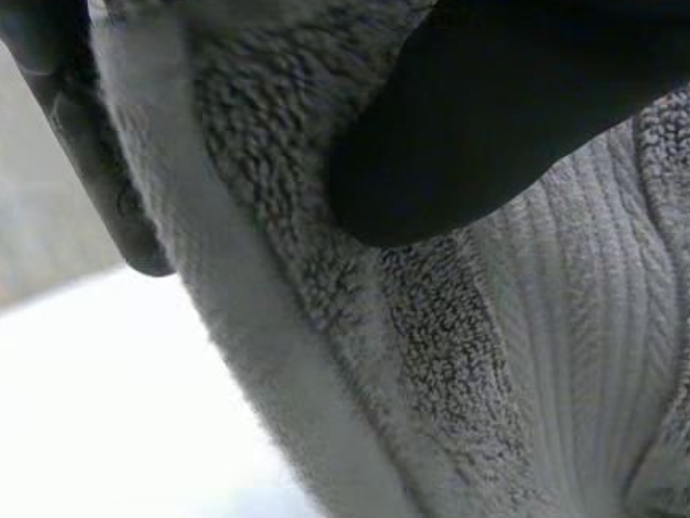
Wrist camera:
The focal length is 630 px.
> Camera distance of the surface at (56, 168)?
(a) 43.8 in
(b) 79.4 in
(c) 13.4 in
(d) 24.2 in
d
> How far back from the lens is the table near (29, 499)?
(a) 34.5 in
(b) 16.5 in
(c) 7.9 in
b
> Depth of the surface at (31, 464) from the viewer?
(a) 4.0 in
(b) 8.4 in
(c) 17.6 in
c
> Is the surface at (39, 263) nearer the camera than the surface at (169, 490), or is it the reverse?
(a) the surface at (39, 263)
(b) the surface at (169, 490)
b
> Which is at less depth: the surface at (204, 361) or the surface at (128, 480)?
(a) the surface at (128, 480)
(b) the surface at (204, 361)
a
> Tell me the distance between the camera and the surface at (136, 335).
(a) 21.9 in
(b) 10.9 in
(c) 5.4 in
a
